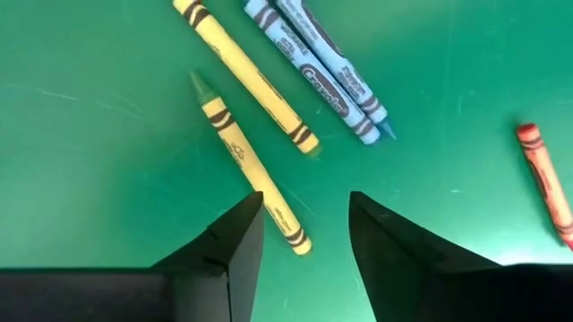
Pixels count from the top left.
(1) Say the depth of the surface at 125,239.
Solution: ~11.8 cm.
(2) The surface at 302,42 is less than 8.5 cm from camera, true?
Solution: Nope.
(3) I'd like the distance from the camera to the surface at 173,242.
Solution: ~12.2 cm.
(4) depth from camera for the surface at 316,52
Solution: ~12.0 cm.
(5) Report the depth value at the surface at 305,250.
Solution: ~13.3 cm.
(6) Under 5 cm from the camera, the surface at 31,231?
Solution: Nope.
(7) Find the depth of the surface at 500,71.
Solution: ~14.8 cm.
